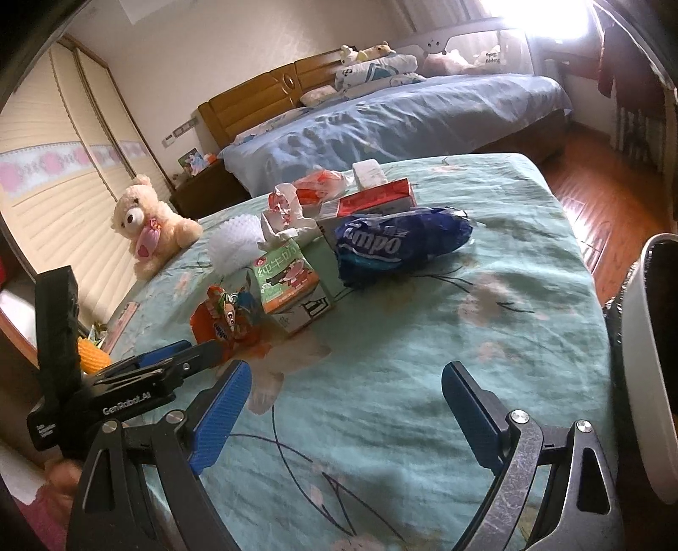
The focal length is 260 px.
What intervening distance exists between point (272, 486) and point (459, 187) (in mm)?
317

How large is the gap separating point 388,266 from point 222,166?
220.4 centimetres

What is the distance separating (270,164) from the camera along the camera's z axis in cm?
53.9

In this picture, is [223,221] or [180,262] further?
[223,221]

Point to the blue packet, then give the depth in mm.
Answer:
(398,244), 173 mm

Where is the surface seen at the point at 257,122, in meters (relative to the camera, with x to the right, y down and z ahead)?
(-0.800, -1.548, 1.945)

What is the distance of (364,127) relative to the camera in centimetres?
53.3

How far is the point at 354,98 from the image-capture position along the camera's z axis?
1.416m

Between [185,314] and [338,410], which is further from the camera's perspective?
[185,314]

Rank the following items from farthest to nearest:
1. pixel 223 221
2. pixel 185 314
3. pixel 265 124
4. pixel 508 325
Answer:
pixel 265 124 → pixel 223 221 → pixel 185 314 → pixel 508 325

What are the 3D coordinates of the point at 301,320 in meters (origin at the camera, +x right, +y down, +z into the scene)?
(-0.032, 0.022, 0.193)

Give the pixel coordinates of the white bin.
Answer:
(648, 365)

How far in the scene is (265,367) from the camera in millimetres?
186

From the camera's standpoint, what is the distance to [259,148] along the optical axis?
0.628 metres

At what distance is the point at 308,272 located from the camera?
0.189 m

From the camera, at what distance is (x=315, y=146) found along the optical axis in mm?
518

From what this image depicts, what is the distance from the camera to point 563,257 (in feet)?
0.482

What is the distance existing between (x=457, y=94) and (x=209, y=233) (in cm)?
81.7

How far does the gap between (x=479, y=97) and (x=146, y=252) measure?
3.471ft
